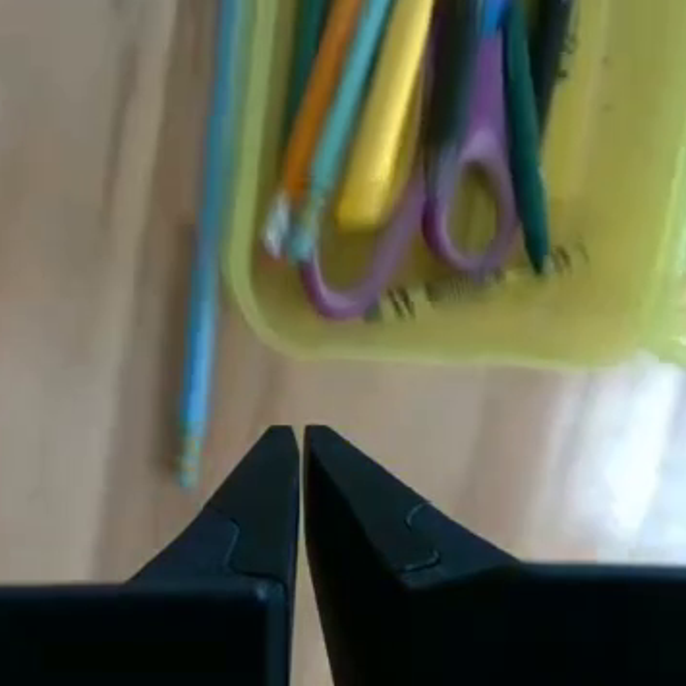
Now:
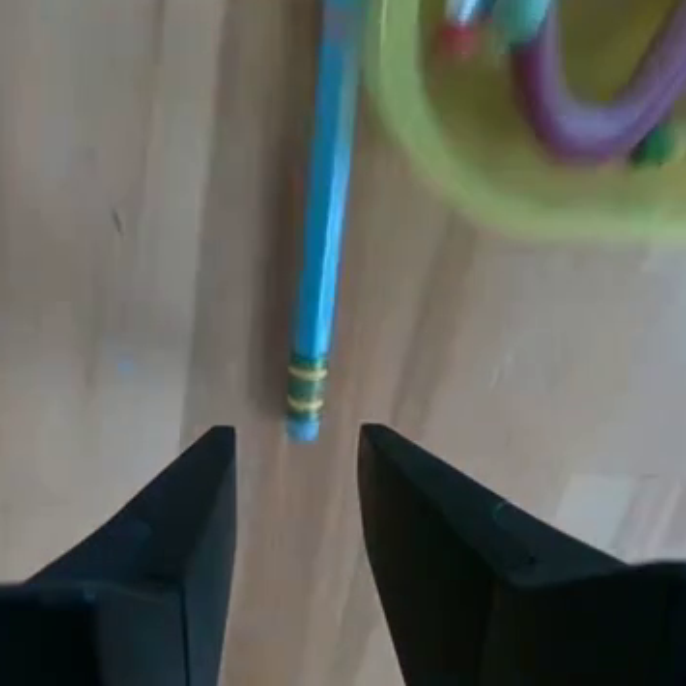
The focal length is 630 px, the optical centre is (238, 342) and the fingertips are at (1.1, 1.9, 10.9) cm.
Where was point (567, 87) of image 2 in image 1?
[326, 280]
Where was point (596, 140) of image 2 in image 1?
[343, 307]
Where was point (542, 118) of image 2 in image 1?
[314, 297]
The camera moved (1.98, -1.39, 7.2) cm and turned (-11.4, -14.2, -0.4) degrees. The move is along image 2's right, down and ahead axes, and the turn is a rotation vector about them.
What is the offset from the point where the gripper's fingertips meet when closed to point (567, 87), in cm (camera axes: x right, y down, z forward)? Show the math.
In image 1: (326, 280)
Lens distortion: small
Without the rotation = (326, 280) rotated by (11.4, 14.2, 0.4) degrees = (504, 140)
Disparity in x = 504 − 567 = -63 px
Pixels from centre = 504 − 238 = 266 px
Depth = (focal length × move right − pixels from centre × move ahead) ÷ disparity = (630 × 1.98 − 266 × 7.2) ÷ (-63) = (1247.4 − 1915.2) ÷ (-63) = -667.8 ÷ (-63) = 10.6 cm
Right of the camera = (x − centre x) × depth ÷ focal length = (567 − 238) × 10.6 ÷ 630 = 5.5 cm
Down from the camera = (y − centre y) × depth ÷ focal length = (87 − 342) × 10.6 ÷ 630 = -4.3 cm
From the fingertips = (right, down, depth) − fingertips = (5.5, -4.3, 10.6) − (1.1, 1.9, 10.9) = (4.4, -6.2, -0.3) cm
Is that point where the fingertips would close? no
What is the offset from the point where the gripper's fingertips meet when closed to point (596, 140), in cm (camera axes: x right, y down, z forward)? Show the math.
In image 1: (343, 307)
Lens distortion: small
Without the rotation = (343, 307) rotated by (11.4, 14.2, 0.4) degrees = (522, 171)
Disparity in x = 522 − 596 = -74 px
Pixels from centre = 522 − 238 = 284 px
Depth = (focal length × move right − pixels from centre × move ahead) ÷ disparity = (630 × 1.98 − 284 × 7.2) ÷ (-74) = (1247.4 − 2044.8) ÷ (-74) = -797.4 ÷ (-74) = 10.8 cm
Right of the camera = (x − centre x) × depth ÷ focal length = (596 − 238) × 10.8 ÷ 630 = 6.1 cm
Down from the camera = (y − centre y) × depth ÷ focal length = (140 − 342) × 10.8 ÷ 630 = -3.5 cm
From the fingertips = (right, down, depth) − fingertips = (6.1, -3.5, 10.8) − (1.1, 1.9, 10.9) = (5.0, -5.4, -0.1) cm
Is that point where the fingertips would close? no
